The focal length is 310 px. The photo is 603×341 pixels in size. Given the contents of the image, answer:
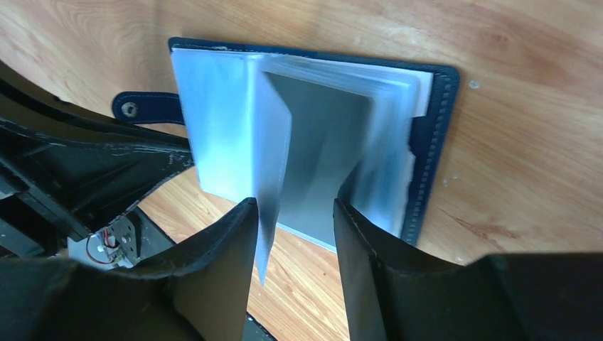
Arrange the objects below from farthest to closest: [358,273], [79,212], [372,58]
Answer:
[79,212], [372,58], [358,273]

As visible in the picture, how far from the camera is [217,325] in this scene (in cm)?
7.9

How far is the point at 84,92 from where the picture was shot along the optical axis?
299 mm

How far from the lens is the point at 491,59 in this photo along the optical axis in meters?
0.101

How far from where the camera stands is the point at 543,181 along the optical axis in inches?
4.15

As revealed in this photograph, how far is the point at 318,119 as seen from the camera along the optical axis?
0.472ft

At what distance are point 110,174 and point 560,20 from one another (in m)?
0.213

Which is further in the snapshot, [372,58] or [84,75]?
[84,75]

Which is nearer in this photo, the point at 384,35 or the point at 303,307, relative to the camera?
the point at 384,35

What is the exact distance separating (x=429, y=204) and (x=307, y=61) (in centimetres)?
8.4

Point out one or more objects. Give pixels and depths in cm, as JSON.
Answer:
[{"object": "pale sleeves", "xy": [221, 121], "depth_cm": 17.5}]

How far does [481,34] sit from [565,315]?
9.8 centimetres

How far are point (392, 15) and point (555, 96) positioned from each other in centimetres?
6.0

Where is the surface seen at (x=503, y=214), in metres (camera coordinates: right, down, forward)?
(0.080, 0.018, 0.117)

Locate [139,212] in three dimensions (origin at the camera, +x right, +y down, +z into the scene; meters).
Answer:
(-0.171, 0.047, 0.327)

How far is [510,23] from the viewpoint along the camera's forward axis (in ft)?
0.310

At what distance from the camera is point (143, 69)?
0.224 m

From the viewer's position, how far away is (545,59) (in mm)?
93
